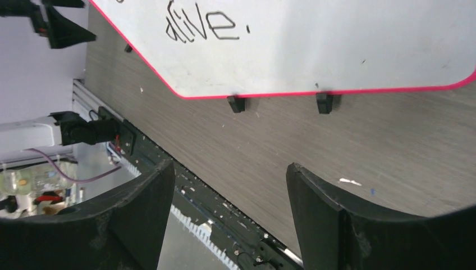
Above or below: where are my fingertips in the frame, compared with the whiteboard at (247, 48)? below
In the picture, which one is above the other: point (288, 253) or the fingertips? the fingertips
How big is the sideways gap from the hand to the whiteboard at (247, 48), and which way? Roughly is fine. right by 2 cm
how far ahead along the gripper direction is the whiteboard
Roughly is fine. 19 cm
